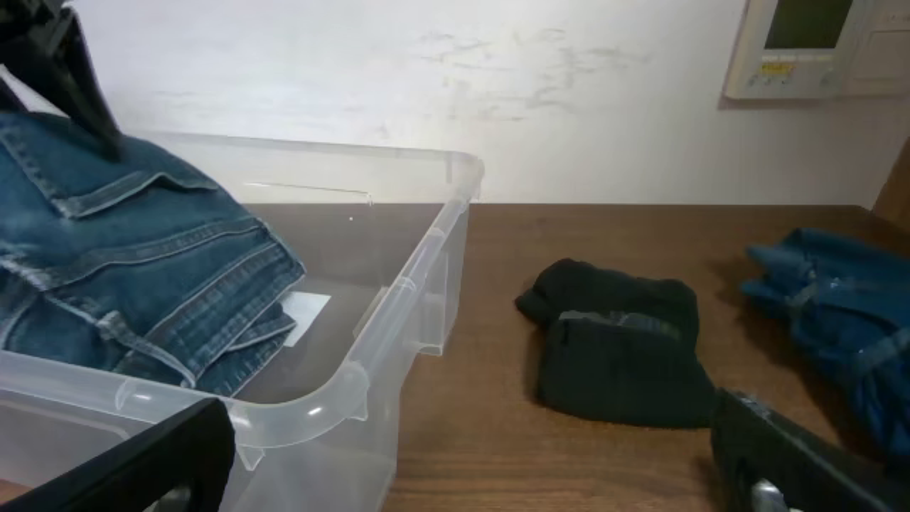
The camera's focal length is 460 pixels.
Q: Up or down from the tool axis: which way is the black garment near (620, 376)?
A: It's down.
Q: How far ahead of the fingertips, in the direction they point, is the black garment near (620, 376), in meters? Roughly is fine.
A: Still 0.17 meters.
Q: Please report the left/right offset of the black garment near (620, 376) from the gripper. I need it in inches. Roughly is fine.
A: About 4 inches right, I think.
